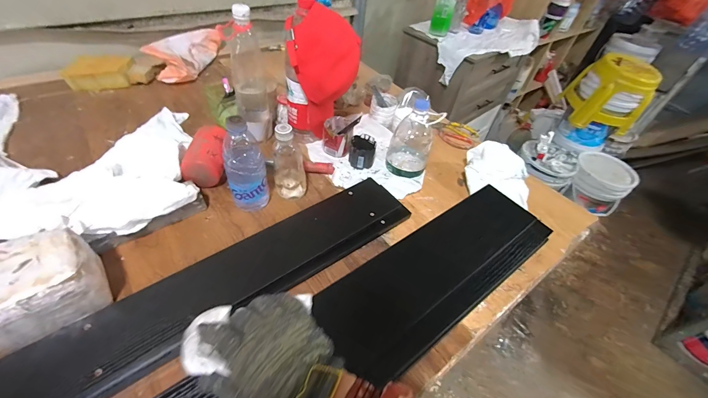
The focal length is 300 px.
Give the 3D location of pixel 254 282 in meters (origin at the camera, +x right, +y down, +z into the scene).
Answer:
(-0.158, 0.132, 0.474)

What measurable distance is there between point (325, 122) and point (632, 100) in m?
1.827

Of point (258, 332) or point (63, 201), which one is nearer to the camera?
point (258, 332)

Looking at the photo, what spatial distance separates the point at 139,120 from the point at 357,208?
0.614m

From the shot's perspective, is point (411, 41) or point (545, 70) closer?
point (411, 41)

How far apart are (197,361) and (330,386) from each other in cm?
12.8

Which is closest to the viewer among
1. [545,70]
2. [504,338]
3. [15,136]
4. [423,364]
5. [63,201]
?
[423,364]

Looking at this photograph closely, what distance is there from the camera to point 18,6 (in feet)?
2.739

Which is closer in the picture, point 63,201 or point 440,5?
point 63,201

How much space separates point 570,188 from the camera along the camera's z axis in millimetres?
1689

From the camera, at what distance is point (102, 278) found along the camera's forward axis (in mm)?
427

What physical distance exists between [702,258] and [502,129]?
4.394ft

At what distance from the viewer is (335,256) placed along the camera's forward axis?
0.526m

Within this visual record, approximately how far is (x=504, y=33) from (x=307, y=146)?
1.315 metres

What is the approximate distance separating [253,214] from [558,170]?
162.3cm

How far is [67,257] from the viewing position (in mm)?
390

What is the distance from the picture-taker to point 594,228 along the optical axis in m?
1.808

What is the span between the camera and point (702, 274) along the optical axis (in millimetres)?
1603

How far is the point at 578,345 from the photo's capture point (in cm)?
126.5

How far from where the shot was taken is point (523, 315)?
1381 mm

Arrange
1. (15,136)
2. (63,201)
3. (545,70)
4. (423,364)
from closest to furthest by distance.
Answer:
(423,364)
(63,201)
(15,136)
(545,70)

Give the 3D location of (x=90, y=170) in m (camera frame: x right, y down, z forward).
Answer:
(-0.517, -0.056, 0.586)

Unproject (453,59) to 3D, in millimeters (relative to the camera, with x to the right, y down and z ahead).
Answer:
(426, -599, 1284)
